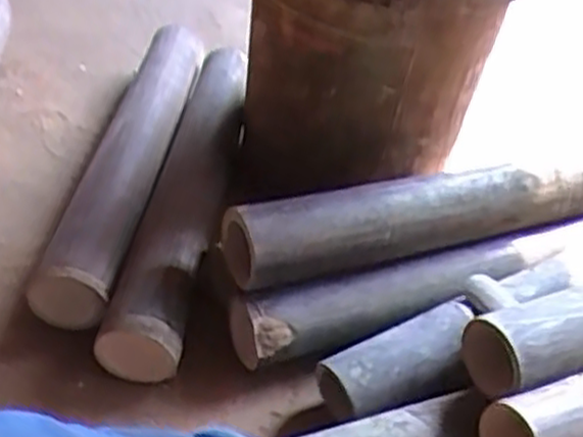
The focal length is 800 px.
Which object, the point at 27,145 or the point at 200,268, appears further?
the point at 27,145

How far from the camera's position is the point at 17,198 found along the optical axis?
884mm

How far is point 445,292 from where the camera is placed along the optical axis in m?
0.776

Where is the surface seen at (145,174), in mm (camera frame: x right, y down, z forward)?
(-154, -47, 840)

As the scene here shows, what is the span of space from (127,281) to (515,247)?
39.6 centimetres

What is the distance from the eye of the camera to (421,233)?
2.537 feet

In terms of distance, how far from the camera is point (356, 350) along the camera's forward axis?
2.337 feet

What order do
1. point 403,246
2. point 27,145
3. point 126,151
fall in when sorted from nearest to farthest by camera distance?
point 403,246 → point 126,151 → point 27,145

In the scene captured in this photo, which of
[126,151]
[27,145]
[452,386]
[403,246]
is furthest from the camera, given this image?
[27,145]

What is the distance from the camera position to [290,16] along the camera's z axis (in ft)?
2.510

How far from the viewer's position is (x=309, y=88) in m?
0.840

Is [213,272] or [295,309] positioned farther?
[213,272]

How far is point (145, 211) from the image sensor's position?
2.634 ft

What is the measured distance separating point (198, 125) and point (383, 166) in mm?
235

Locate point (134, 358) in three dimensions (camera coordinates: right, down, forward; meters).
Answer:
(-0.138, 0.123, 0.696)

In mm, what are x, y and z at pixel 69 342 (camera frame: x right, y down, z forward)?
(-208, 116, 745)

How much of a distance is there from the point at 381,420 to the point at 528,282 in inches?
8.23

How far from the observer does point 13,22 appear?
111.4 centimetres

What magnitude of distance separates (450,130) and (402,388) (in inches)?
11.72

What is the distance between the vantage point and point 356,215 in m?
0.721

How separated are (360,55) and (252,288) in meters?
0.242

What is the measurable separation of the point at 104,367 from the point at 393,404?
26.3cm

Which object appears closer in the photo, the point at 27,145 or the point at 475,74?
the point at 475,74
